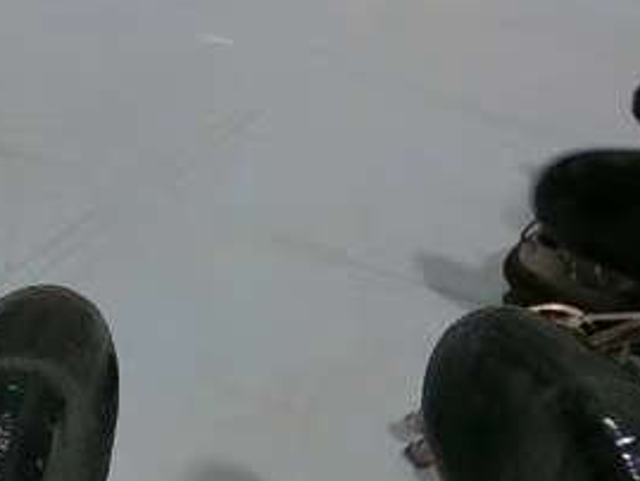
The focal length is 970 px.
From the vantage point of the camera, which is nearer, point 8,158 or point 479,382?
point 479,382

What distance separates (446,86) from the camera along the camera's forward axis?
33.5cm

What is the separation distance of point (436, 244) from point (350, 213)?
23 millimetres

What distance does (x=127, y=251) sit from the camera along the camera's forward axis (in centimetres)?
20.9

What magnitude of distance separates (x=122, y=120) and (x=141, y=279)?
0.077 metres

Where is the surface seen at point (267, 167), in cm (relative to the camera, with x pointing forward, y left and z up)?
(25.5, 1.4, 1.9)

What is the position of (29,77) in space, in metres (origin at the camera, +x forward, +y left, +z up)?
(0.275, 0.086, 0.048)

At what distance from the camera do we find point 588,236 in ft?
0.636

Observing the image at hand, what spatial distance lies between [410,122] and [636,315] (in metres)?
0.116

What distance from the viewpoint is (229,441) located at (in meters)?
0.165

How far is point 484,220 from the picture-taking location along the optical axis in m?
0.255

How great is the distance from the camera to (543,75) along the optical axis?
14.47 inches

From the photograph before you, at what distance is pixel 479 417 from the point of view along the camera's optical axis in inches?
3.72

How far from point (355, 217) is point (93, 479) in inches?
6.14

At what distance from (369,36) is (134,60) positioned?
0.339ft

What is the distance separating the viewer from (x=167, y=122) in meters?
0.267

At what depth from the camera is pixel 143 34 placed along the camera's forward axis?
321 millimetres

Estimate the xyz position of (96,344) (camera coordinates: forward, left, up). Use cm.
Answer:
(9.5, 2.3, -1.0)

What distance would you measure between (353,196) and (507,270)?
0.049 meters
